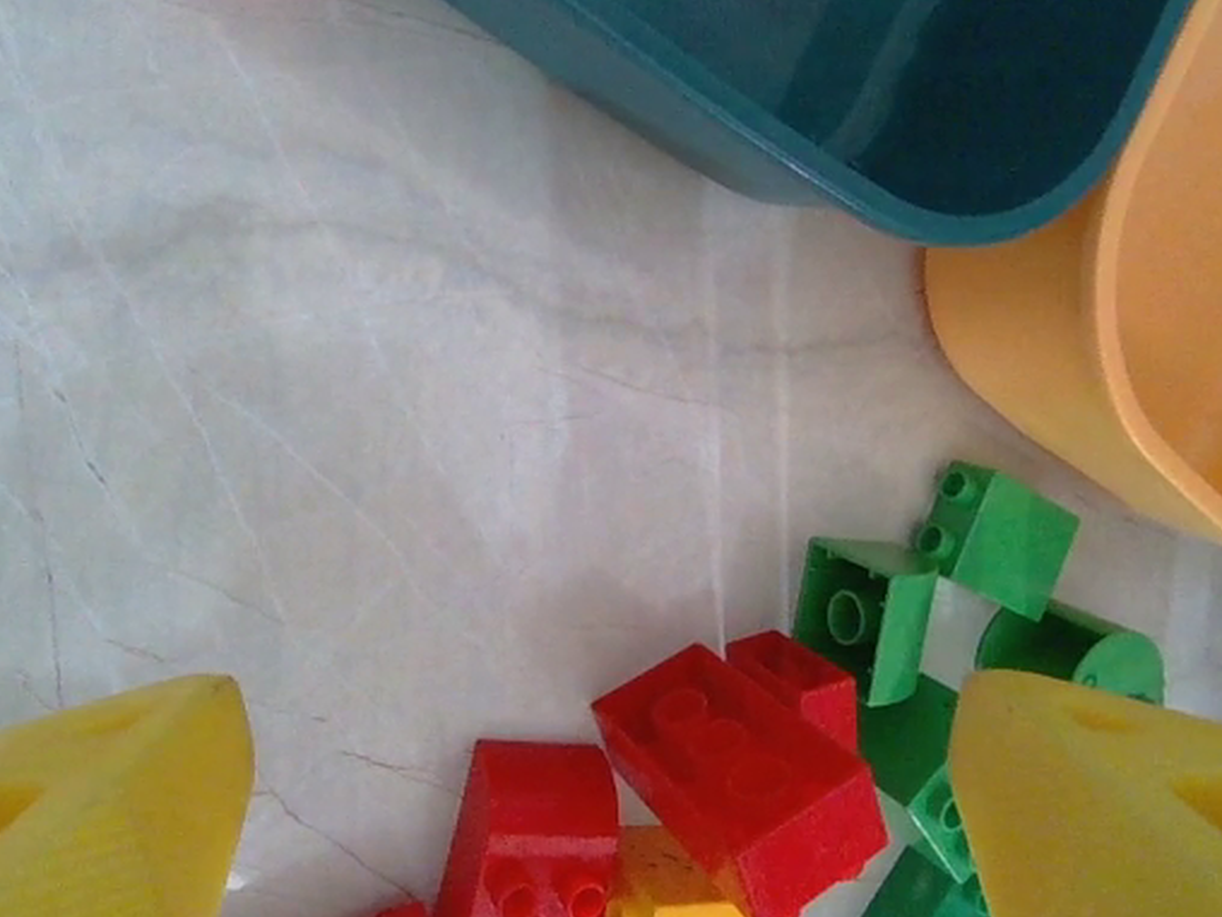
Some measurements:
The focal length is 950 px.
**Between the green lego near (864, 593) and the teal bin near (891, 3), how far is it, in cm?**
Roughly 14.6 cm.

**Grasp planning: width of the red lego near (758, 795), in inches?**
Roughly 1.4 in.

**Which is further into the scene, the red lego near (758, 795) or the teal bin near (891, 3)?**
The teal bin.

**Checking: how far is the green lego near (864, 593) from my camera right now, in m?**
Roughly 0.228 m.

